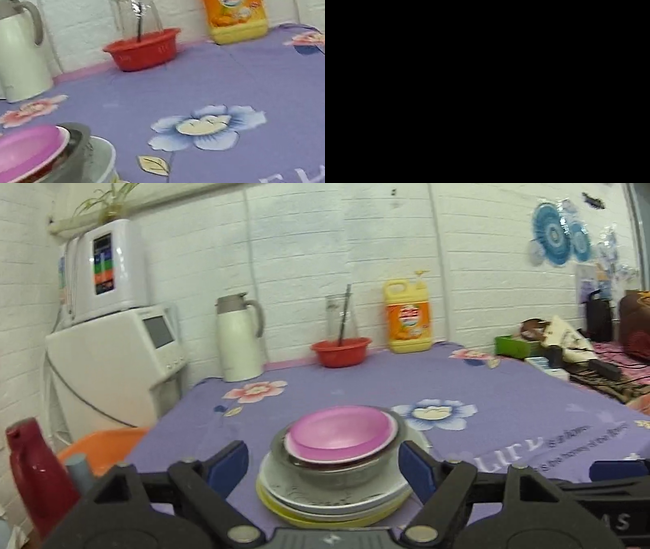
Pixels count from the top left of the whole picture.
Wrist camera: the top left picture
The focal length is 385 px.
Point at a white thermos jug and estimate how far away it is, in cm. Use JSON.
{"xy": [17, 49], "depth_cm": 86.0}
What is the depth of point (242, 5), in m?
0.83
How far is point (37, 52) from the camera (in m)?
0.89
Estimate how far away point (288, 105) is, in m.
0.43
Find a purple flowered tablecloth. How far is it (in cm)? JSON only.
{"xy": [277, 91], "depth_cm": 49.3}
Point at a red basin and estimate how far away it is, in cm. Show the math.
Position in the image: (143, 49)
Edges: (113, 59), (176, 44)
Size in the image = √((176 - 113)² + (59 - 44)²) = 65 px
Real size ≈ 14.6 cm
Depth = focal length × real size / size in the image = 385 × 14.6 / 65 = 86.5 cm
